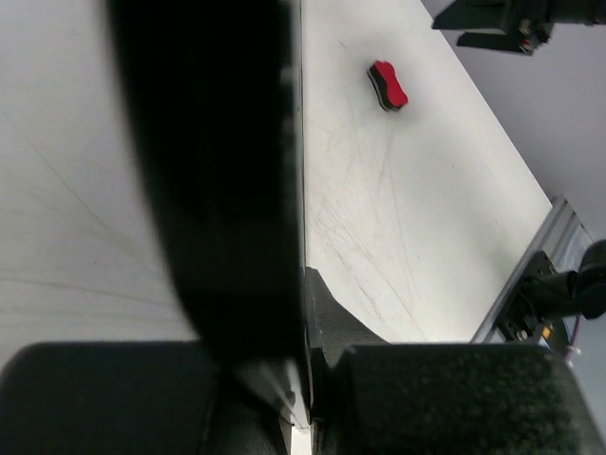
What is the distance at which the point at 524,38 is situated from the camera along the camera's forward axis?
1.273 feet

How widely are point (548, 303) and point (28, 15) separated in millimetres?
661

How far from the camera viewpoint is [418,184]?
1.665ft

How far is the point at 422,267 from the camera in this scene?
18.02 inches

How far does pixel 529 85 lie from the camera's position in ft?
2.304

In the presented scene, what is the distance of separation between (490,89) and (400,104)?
1.170ft

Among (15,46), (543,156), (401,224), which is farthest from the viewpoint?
(543,156)

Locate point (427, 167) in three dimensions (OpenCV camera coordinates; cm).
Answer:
(17.5, -9.5, 53.3)

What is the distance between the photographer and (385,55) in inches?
22.54

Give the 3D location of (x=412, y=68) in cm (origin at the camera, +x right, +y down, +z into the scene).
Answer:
(17.4, -26.8, 60.2)

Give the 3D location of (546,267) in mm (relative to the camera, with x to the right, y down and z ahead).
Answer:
(391, 56, 596)

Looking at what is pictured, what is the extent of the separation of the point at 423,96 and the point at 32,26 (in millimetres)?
506

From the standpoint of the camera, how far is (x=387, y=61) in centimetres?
56.9

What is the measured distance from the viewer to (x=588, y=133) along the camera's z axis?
2.228 ft

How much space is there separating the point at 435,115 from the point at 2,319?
1.930 feet

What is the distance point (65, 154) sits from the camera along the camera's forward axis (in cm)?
28.5

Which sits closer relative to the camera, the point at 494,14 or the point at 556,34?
the point at 494,14

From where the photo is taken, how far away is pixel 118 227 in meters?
0.288

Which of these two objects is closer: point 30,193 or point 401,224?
point 30,193

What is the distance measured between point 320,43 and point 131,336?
42.7 centimetres

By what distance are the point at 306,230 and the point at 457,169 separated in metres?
0.319

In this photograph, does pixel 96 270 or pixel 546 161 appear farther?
pixel 546 161

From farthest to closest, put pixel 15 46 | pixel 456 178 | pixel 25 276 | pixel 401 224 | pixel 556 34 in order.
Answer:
1. pixel 556 34
2. pixel 456 178
3. pixel 401 224
4. pixel 15 46
5. pixel 25 276
